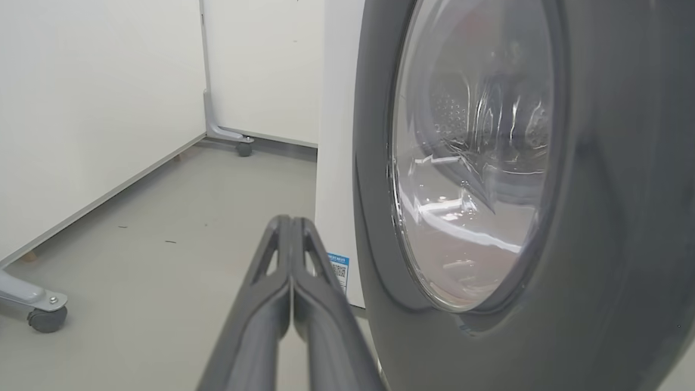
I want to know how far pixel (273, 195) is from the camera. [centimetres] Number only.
108.2

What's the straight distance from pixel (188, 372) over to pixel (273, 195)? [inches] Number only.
23.2

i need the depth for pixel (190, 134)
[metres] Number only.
1.187

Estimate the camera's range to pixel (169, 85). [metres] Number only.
1.037

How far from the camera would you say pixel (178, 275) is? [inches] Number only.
29.7

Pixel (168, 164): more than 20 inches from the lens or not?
Yes

